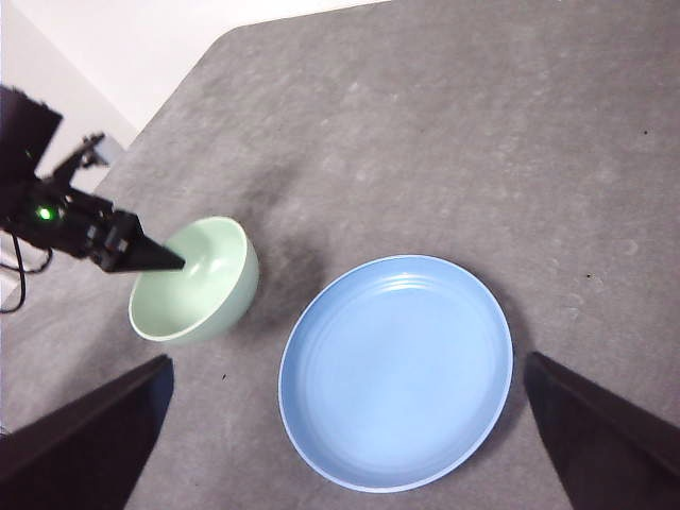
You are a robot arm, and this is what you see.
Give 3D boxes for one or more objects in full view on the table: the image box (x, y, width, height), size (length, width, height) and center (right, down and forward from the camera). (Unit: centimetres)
1. blue plate: [278, 255, 234, 237], [19.5, 18.7, 2.4], [4.3, 9.2, 40.2] cm

